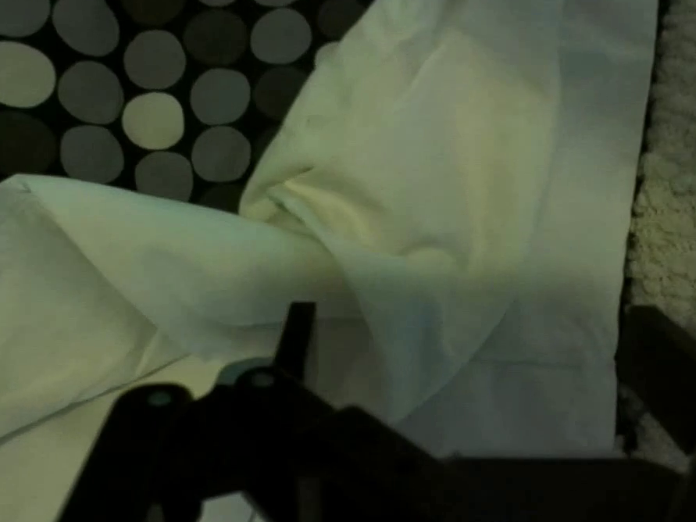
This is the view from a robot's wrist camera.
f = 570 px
1. which is deeper the spot at (383, 385) or the spot at (651, 310)
The spot at (383, 385).
2. which is deeper the spot at (18, 314) or the spot at (458, 138)
The spot at (458, 138).
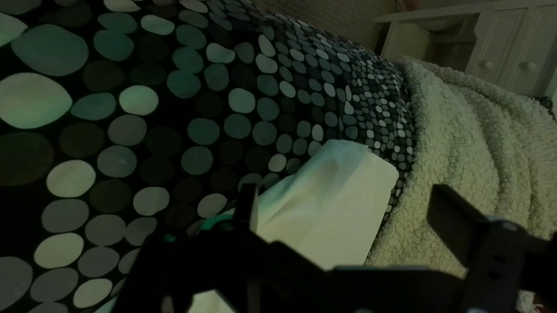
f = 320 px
3. which is deeper the spot at (85, 126) or the spot at (304, 141)
The spot at (304, 141).
4. which is deeper the spot at (31, 181) or the pillowcase at (335, 208)
The pillowcase at (335, 208).
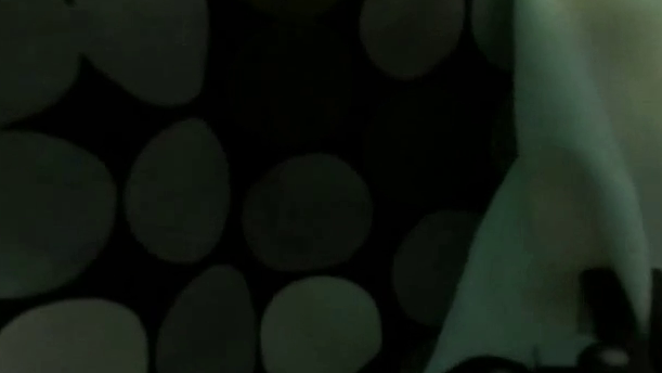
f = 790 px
5. which is deeper the spot at (53, 258) or the spot at (461, 252)
The spot at (461, 252).
6. which is deeper the spot at (16, 72) or the spot at (380, 21)
The spot at (380, 21).
